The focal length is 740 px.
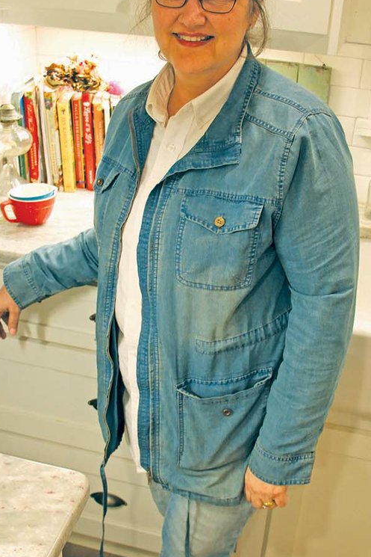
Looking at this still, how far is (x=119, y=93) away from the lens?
87.4 inches

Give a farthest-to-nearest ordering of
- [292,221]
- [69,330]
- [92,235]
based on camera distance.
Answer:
[69,330]
[92,235]
[292,221]

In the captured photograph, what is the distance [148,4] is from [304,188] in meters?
0.45

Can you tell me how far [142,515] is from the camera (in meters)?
2.07

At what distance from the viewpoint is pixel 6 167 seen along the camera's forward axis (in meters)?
2.12

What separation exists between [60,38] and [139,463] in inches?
53.3

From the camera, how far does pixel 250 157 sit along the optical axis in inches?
48.1

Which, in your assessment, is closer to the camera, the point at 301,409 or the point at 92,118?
the point at 301,409

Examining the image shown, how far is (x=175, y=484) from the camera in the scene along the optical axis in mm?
1465

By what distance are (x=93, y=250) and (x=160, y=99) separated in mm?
400

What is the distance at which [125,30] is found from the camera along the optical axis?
1.86 metres

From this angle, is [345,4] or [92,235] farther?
[345,4]

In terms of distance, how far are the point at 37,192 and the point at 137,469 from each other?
0.82 m

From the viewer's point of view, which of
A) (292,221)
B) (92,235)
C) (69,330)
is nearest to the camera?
(292,221)

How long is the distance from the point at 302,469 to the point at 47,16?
1271 mm

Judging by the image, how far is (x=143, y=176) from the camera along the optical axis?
4.51ft

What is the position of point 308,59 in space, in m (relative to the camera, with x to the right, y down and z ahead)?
(0.34, -0.61, 2.08)

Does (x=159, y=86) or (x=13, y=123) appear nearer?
(x=159, y=86)

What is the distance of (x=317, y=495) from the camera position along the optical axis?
6.02ft

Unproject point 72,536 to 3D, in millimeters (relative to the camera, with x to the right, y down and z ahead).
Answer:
(-334, 762, 2190)

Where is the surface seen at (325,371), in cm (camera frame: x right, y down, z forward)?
(24, 16, 128)

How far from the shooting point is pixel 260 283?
130 centimetres

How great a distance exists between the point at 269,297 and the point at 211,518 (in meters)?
0.48
